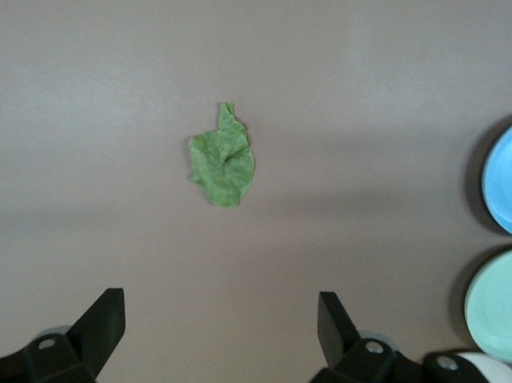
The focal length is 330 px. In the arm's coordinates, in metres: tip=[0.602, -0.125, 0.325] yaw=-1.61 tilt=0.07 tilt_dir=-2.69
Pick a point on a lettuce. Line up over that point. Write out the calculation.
Lettuce: at (223, 164)
Where the gripper would land: (228, 192)
Gap right in the image: about -0.007 m
Gap up in the image: about 0.042 m
Image right, in the arm's axes = (cos(yaw), sin(yaw)) = (cos(-1.61), sin(-1.61)) = (-0.039, -0.999)
Image up, in the arm's axes = (-sin(yaw), cos(yaw)) = (0.999, -0.039)
Move = gap right * image right + gap up * image up = -0.007 * (-0.039, -0.999) + 0.042 * (0.999, -0.039) = (0.042, 0.005) m
New position = tip + move = (0.602, -0.125) + (0.042, 0.005) = (0.644, -0.120) m
Distance to move = sqrt(0.042^2 + 0.005^2) = 0.042 m
Lined up before the move (within 0.02 m)? 0.042 >= 0.02, so no
